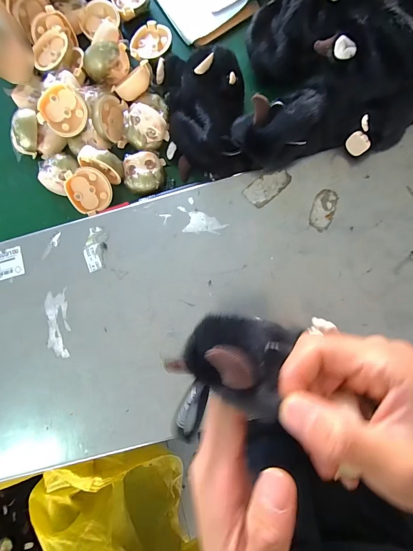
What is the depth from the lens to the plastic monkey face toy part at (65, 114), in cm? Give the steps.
Opposite edges: (62, 83), (62, 137)
Actual size across the view ≈ 5.9 cm
Size in the image = 137 - 83 = 54 px
Focal length ≈ 310 px
Distance from the camera = focal length × actual size / size in the image = 310 × 5.9 / 54 = 33.9 cm
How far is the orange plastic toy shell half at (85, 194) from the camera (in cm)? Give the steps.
Opposite edges: (88, 166), (88, 215)
Actual size across the view ≈ 5.5 cm
Size in the image = 215 - 166 = 49 px
Distance from the camera = focal length × actual size / size in the image = 310 × 5.5 / 49 = 34.8 cm
